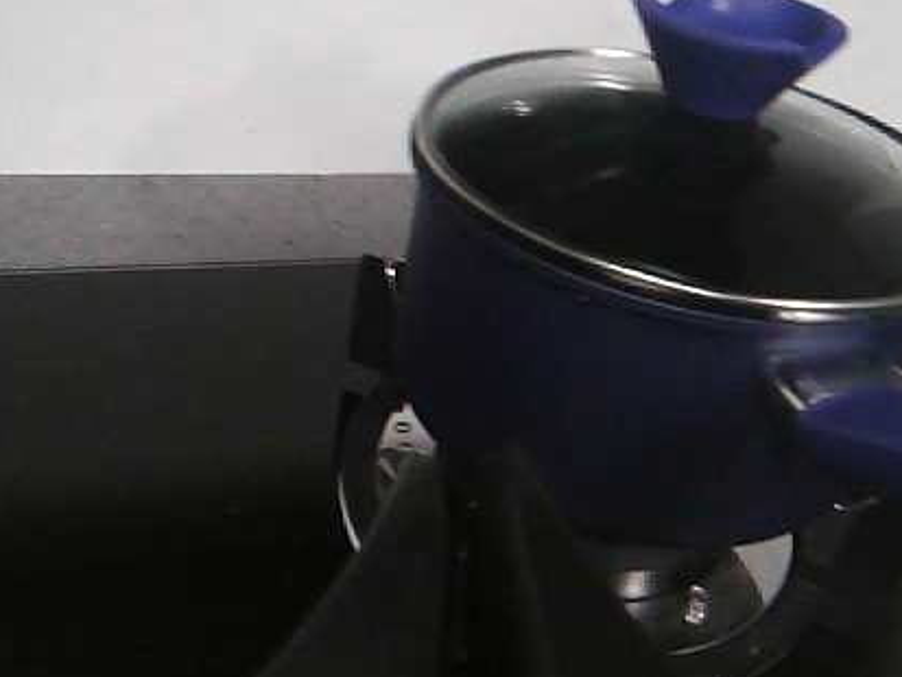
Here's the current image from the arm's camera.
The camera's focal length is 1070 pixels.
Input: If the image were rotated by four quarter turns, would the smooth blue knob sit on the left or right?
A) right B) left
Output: A
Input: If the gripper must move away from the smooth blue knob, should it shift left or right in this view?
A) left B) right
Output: A
